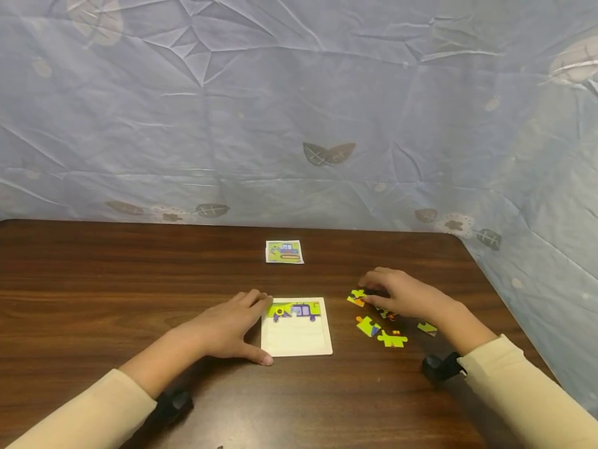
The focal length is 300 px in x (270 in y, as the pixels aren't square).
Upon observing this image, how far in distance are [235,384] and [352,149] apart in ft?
1.423

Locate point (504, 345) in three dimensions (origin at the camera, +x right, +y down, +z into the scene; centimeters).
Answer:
(25.5, 16.6, 36.9)

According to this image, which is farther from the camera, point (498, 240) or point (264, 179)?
point (498, 240)

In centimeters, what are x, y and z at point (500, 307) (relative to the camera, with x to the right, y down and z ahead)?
(37.7, 17.2, 55.9)

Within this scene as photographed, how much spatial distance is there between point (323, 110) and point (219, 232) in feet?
1.191

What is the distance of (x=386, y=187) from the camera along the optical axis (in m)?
0.594

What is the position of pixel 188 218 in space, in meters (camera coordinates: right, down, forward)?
(-0.233, -0.013, 0.634)

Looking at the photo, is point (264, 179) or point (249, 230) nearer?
point (264, 179)

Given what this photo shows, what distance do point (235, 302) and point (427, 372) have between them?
1.001ft

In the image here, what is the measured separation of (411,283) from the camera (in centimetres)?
46.8

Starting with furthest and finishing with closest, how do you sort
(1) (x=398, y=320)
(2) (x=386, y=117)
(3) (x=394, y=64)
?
1. (1) (x=398, y=320)
2. (2) (x=386, y=117)
3. (3) (x=394, y=64)

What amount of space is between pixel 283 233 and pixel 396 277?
0.913ft

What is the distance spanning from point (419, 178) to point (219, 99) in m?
0.391

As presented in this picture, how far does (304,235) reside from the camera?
2.202ft

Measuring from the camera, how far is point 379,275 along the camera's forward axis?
0.506 meters

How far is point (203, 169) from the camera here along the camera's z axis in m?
0.518

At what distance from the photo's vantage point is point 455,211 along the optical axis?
0.666 metres

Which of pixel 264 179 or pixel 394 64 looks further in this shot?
pixel 264 179

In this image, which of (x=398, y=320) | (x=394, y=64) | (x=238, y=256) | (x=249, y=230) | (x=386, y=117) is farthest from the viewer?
(x=249, y=230)

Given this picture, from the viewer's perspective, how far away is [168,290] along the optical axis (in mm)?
524

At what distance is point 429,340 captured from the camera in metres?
0.496

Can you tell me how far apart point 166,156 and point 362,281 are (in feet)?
1.382

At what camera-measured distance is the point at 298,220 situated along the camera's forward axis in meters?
0.668
